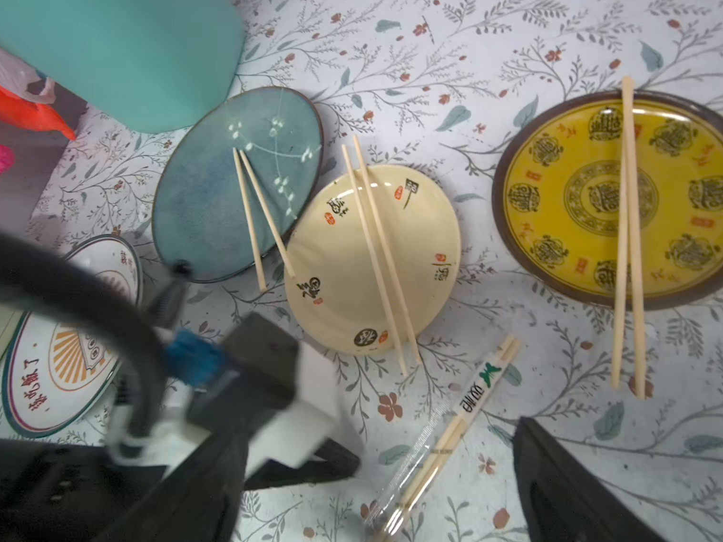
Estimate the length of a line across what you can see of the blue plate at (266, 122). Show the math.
Actual size: about 20.1 cm
Opposite edges: (185, 260), (297, 92)
Size in the image = sqrt((297 - 185)^2 + (260 - 92)^2) = 202 px
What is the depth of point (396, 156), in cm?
30.1
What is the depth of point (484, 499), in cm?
19.3
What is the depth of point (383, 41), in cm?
36.0
